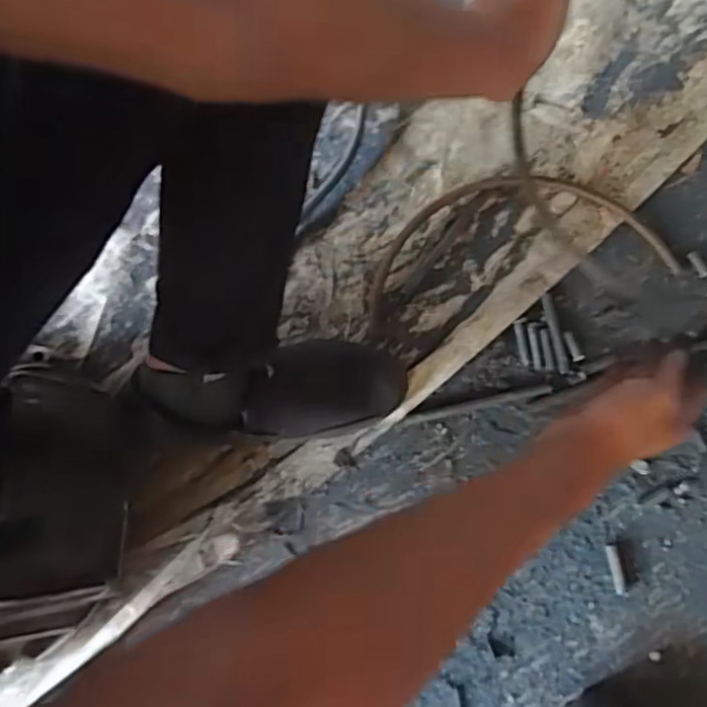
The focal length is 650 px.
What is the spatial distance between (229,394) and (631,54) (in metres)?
0.603

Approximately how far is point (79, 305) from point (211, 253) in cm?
29.0

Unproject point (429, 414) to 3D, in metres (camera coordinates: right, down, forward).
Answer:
(0.081, 0.063, 0.679)

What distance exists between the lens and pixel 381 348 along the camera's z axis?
0.703 meters

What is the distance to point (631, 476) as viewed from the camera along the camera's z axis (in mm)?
640

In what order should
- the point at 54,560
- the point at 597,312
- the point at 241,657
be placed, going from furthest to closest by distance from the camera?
the point at 597,312, the point at 54,560, the point at 241,657

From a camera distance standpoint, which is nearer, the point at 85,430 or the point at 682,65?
the point at 85,430

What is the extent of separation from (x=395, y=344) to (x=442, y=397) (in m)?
0.076

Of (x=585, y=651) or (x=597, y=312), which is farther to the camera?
(x=597, y=312)

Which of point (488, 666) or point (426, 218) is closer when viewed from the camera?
point (488, 666)

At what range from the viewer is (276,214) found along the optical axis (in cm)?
52.4

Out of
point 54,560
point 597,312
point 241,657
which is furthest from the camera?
point 597,312

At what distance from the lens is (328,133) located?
0.764 m

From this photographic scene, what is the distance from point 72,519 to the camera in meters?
0.606

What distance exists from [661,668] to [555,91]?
62.6cm

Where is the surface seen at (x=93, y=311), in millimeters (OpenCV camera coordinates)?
(-281, -47, 756)

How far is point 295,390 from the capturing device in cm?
65.5

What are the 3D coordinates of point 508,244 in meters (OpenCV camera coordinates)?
(0.174, -0.122, 0.709)

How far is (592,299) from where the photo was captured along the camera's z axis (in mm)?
681

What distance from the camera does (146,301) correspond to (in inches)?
29.74

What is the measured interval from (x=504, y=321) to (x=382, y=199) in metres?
0.201

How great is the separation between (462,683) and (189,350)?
1.315 ft

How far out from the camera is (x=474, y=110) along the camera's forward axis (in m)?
0.747
